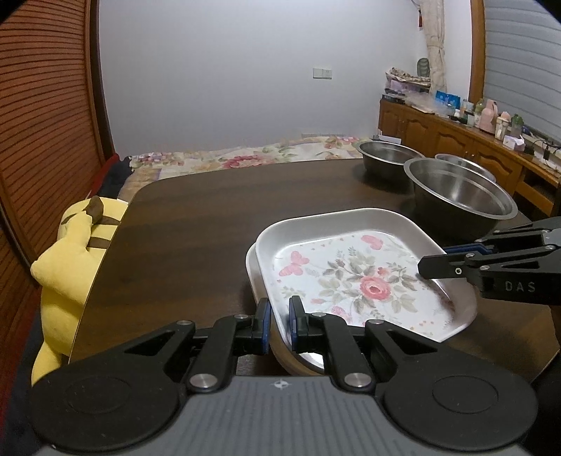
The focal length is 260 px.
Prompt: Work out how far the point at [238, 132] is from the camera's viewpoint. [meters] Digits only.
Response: 2.043

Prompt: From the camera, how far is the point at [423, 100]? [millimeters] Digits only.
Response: 1631

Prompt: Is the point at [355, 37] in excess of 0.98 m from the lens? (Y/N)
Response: Y

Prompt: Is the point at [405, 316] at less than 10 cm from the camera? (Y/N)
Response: N

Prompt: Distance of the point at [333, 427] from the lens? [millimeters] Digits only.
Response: 44

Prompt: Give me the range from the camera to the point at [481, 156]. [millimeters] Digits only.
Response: 1143

